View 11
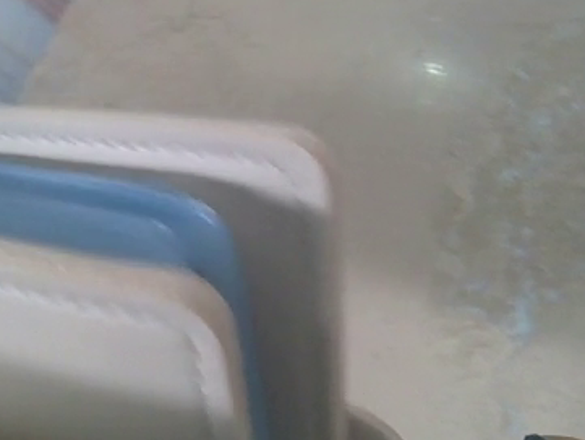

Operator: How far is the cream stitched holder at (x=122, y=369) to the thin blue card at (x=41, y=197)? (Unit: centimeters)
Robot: 2.3
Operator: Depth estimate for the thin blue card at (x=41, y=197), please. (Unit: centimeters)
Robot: 7.0
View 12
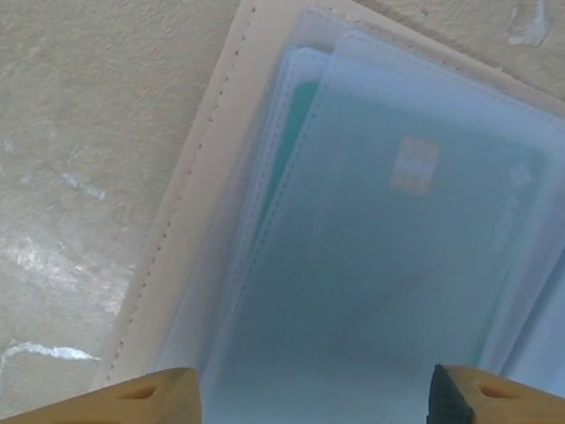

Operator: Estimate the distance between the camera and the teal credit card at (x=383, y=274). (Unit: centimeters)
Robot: 10.9
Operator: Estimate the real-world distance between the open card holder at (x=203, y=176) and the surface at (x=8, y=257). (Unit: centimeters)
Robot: 5.0
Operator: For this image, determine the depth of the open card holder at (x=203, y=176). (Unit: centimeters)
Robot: 11.7
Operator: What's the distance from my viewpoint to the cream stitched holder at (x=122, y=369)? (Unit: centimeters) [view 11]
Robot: 6.1
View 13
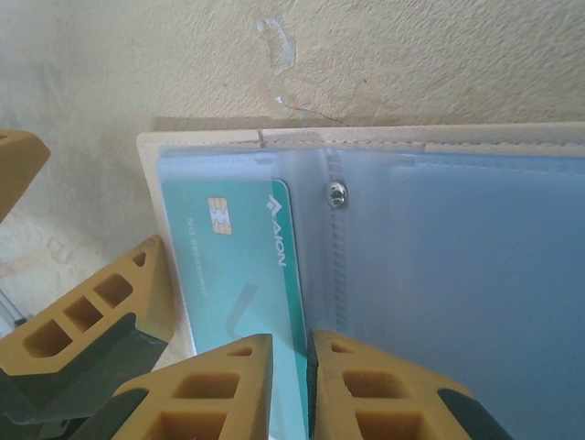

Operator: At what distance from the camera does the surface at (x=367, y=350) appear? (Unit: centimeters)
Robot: 7.8
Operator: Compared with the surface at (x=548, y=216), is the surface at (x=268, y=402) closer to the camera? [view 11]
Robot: yep
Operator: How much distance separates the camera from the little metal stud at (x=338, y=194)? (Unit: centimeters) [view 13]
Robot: 8.7
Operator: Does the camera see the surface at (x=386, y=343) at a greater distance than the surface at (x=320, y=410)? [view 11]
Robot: yep
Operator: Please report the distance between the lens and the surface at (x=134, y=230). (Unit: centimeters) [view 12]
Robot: 12.1
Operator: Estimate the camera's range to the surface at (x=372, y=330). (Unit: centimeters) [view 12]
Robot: 11.2
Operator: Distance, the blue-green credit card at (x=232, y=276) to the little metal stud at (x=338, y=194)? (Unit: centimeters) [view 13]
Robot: 4.6
